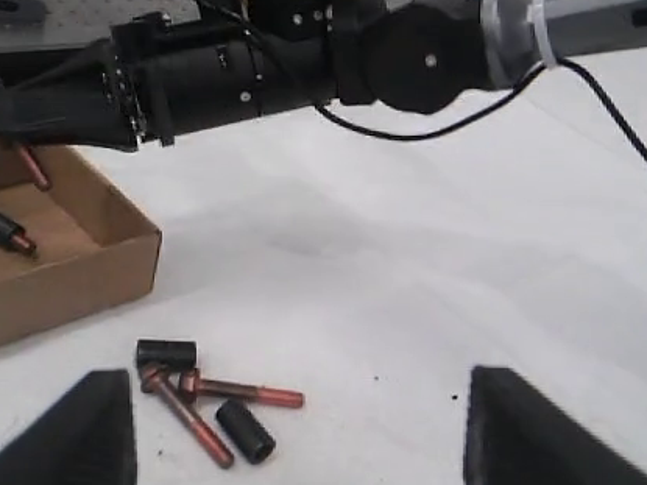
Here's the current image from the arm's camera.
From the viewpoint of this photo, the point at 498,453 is 10.6 centimeters away.
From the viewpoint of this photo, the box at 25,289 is 40.8 centimeters away.
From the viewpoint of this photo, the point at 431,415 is 47.4 centimeters away.
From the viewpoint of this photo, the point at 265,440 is 40.5 centimeters away.
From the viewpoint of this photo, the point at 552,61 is 39.5 centimeters away.
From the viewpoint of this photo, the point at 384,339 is 52.1 centimeters away.
